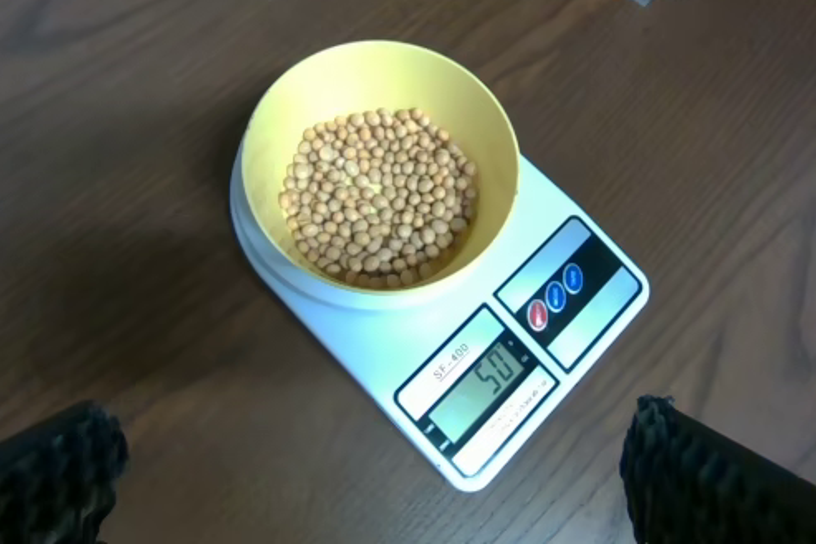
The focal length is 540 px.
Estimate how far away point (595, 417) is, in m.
0.283
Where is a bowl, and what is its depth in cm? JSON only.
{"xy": [364, 75], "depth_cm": 26.8}
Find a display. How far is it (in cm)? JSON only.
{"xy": [497, 371], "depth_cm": 27.1}
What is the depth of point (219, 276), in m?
0.297
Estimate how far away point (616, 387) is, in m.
0.289
